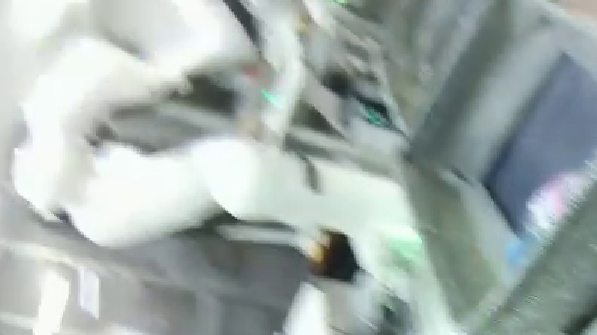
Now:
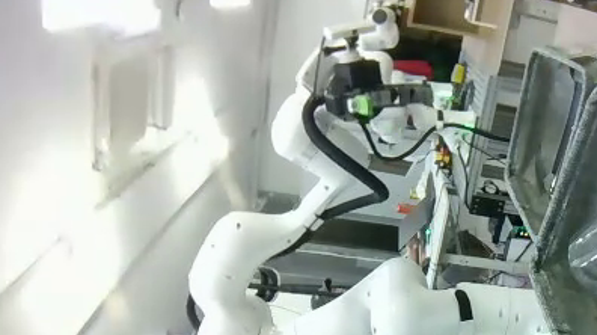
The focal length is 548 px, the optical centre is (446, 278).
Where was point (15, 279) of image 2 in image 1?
out of view
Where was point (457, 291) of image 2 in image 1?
[306, 171]
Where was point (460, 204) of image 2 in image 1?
[311, 77]
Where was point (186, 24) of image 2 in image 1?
out of view
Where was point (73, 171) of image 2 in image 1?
out of view
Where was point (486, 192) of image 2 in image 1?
[342, 70]
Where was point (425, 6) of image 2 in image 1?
out of view
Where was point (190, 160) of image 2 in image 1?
[47, 6]
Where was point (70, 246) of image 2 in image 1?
out of view
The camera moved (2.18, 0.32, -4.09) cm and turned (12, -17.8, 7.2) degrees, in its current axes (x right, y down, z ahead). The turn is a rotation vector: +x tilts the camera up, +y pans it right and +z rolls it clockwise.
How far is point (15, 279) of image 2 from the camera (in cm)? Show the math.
In image 1: out of view, so can't triangulate
Depth ~ 181.0 cm
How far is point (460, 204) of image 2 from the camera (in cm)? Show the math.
In image 1: (311, 77)
Lens distortion: too large to triangulate
Depth ~ 256.5 cm
